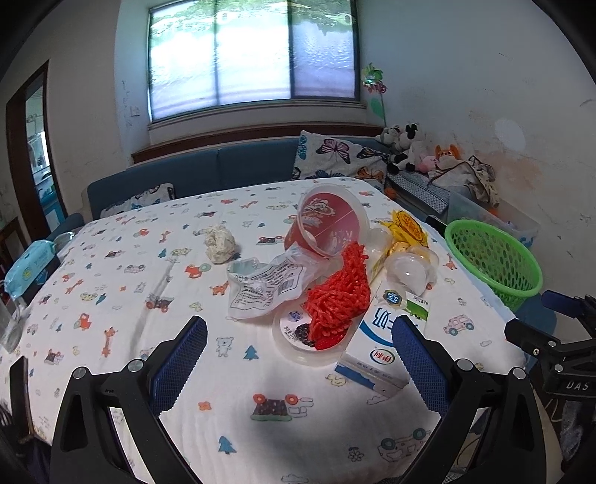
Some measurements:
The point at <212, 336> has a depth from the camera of 0.241 metres.
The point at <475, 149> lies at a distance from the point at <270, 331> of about 1.333 metres.
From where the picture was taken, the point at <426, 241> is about 0.352 metres away.
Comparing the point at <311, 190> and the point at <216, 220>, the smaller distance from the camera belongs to the point at <311, 190>.
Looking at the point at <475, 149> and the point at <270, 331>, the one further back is the point at <475, 149>.
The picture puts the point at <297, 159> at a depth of 1.285 metres.
